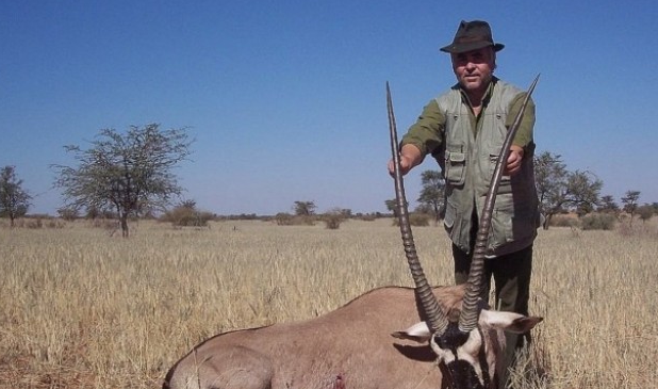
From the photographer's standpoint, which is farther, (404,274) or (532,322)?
(404,274)

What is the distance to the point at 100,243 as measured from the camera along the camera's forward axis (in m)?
18.7

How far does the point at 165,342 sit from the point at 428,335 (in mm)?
3031

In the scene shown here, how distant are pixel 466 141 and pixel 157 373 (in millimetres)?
3219

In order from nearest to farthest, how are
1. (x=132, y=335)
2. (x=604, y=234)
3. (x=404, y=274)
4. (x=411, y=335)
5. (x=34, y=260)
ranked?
(x=411, y=335), (x=132, y=335), (x=404, y=274), (x=34, y=260), (x=604, y=234)

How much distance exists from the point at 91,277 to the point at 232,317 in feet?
11.6

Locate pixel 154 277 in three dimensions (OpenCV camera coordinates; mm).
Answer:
(-2645, 1268, 9383)

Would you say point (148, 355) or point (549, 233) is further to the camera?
point (549, 233)

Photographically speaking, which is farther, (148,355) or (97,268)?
(97,268)

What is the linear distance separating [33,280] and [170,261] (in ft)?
10.4

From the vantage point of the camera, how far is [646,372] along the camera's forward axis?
15.1ft

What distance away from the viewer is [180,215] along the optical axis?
45394mm

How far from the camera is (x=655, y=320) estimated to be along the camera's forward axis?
5.90 meters

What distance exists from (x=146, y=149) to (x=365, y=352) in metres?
26.0

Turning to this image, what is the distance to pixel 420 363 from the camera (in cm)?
382

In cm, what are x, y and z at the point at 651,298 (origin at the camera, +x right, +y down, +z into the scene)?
(381, 123, 694)

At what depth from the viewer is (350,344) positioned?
3887 millimetres

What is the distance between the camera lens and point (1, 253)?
13918 mm

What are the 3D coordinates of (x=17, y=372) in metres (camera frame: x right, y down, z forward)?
(-2.59, 1.48, 5.18)

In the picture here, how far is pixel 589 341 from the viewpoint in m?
5.26

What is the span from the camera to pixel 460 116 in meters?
4.48

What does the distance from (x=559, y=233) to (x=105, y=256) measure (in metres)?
22.4

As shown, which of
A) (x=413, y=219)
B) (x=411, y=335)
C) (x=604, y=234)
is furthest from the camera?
(x=413, y=219)
